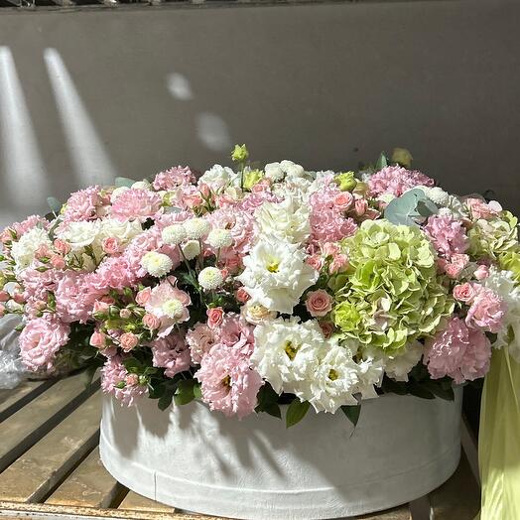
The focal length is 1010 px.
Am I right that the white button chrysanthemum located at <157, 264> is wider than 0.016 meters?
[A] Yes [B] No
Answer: A
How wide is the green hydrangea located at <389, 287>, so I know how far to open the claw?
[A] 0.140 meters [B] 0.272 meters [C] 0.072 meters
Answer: A
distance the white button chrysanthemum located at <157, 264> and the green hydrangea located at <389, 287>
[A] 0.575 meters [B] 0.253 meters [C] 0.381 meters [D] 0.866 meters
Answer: B
